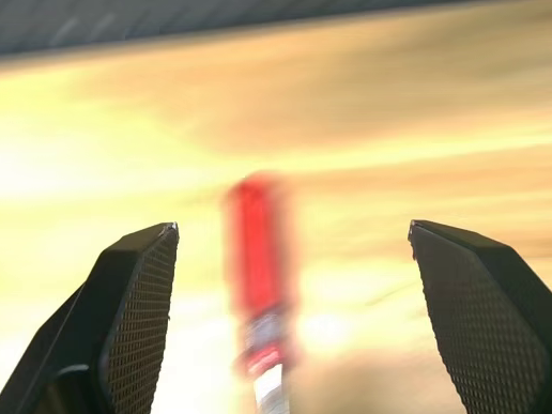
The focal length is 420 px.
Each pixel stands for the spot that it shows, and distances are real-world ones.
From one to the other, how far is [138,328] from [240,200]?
14.2 cm

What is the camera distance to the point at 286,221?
21.2cm

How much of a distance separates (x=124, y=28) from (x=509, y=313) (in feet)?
0.943

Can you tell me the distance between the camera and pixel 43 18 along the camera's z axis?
0.270 m

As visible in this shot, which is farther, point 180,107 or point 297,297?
point 180,107

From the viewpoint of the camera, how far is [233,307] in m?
0.196

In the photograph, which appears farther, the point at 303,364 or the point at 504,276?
the point at 303,364

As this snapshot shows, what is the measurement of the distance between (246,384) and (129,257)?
126mm

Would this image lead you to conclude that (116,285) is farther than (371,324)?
No

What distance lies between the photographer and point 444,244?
89mm

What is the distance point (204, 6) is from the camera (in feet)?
0.862

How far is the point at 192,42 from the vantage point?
275 millimetres

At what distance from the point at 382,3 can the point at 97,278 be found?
25.4 centimetres

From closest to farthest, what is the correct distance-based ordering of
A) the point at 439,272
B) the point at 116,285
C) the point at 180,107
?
the point at 116,285 < the point at 439,272 < the point at 180,107

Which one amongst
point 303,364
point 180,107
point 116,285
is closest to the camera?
point 116,285

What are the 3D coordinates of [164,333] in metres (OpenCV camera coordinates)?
(-0.024, 0.027, 0.089)

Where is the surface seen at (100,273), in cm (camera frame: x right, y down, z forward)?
(-3.1, 1.2, 7.3)

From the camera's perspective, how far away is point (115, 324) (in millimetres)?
63

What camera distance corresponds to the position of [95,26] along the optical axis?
10.89 inches

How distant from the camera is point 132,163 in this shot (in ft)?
0.791

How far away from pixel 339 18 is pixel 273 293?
182 mm

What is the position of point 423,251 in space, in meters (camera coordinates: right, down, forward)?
(0.034, 0.010, 0.100)

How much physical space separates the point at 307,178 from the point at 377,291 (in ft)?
0.220
